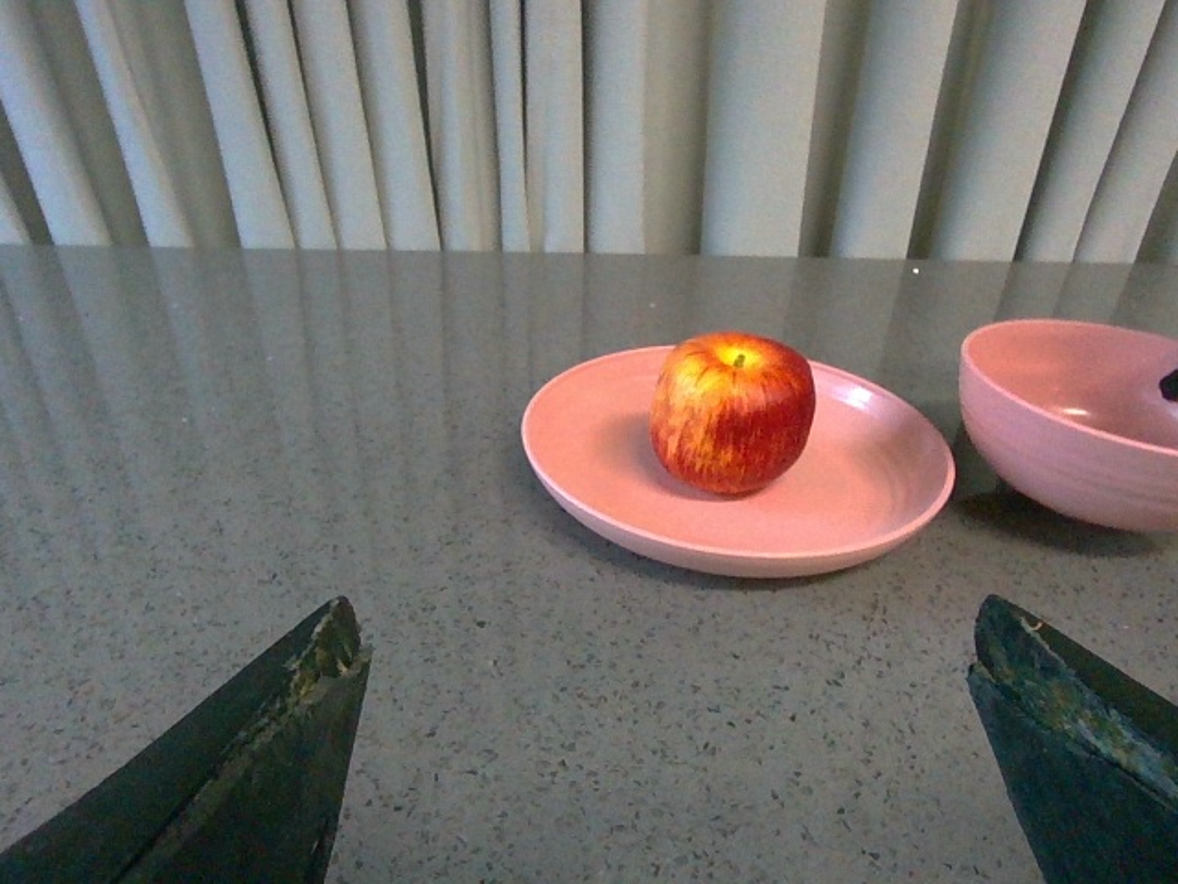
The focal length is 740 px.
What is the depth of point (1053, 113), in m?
0.662
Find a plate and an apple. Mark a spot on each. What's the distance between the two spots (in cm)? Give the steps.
Plate: at (847, 518), depth ~ 31.9 cm
Apple: at (731, 411), depth ~ 29.3 cm
Gap across the image ~ 7.1 cm
Depth gap = 31.9 - 29.3 = 2.6 cm
Distance = sqrt(gap across the image**2 + depth gap**2) = sqrt(7.1**2 + 2.6**2) = 7.6 cm
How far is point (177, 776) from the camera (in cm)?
6.7
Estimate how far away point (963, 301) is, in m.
0.613
